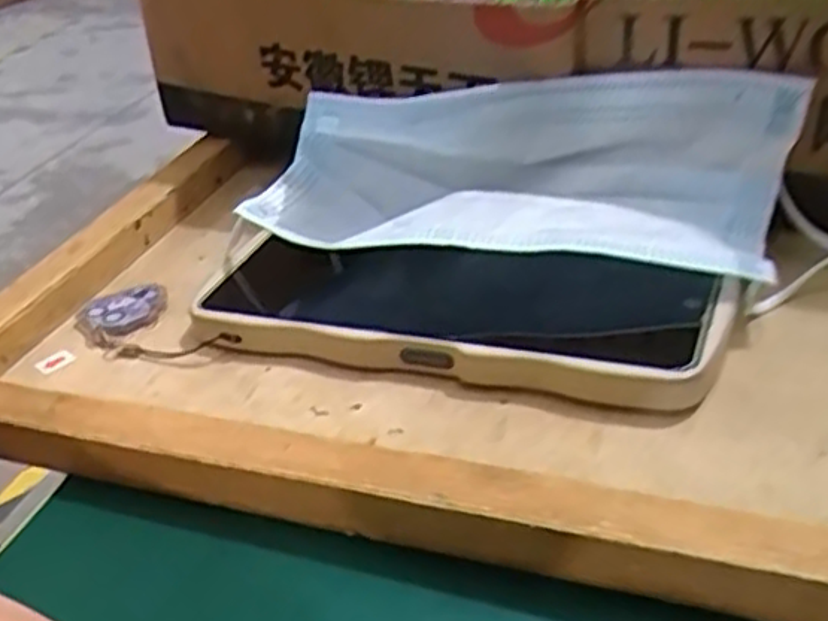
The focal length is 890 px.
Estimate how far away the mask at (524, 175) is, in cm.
29.0
